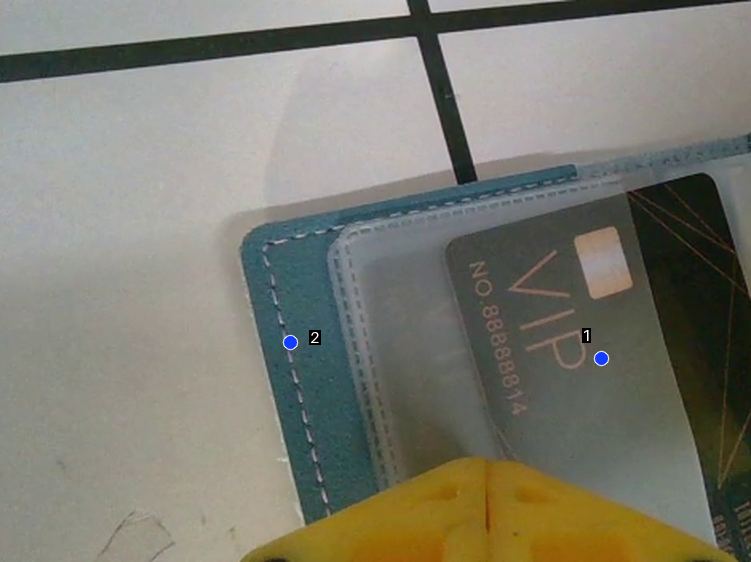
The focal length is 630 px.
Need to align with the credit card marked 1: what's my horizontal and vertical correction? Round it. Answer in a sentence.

The gripper is lined up with the credit card marked 1 once it moves 2 cm to the right and 1 cm up.

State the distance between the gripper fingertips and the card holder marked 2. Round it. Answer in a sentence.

From the fingertips, the distance to the card holder marked 2 comes to 4 cm.

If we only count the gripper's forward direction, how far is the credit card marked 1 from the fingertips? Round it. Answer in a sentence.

In the pointing direction, the distance still to close between the jaws and the credit card marked 1 is 2 cm.

